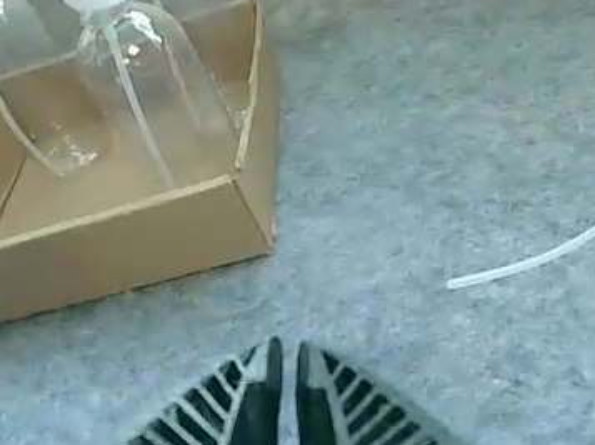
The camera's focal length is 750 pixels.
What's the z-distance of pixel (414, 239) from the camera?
27.7 cm
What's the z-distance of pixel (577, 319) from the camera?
22.9 cm
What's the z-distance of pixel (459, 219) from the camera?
27.6 cm
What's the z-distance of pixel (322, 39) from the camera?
40.8 cm
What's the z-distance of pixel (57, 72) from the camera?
39.9 cm
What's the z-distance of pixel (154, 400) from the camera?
26.6 cm
